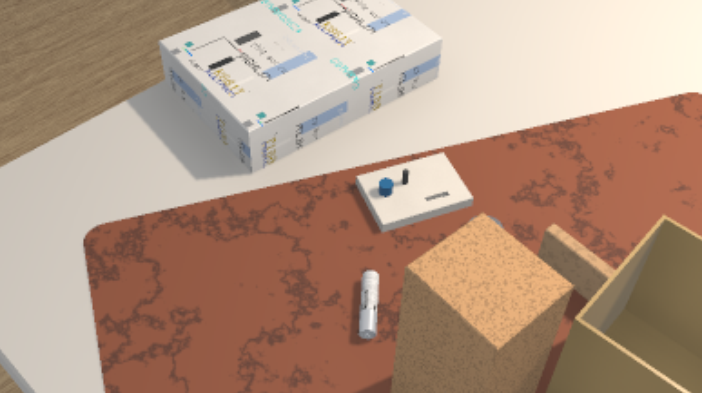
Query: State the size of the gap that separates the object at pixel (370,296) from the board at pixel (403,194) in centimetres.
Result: 3.9 cm.
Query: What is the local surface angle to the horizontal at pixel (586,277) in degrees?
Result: 90 degrees.
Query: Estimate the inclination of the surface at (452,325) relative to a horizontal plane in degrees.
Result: 89 degrees.
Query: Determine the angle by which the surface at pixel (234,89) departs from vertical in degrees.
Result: 90 degrees.
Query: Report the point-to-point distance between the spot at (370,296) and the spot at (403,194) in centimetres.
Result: 8.9 cm.
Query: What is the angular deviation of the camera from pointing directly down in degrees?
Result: 42 degrees.
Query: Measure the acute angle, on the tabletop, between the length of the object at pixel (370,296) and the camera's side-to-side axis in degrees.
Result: 86 degrees.
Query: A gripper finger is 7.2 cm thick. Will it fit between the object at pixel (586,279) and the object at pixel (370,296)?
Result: Yes.
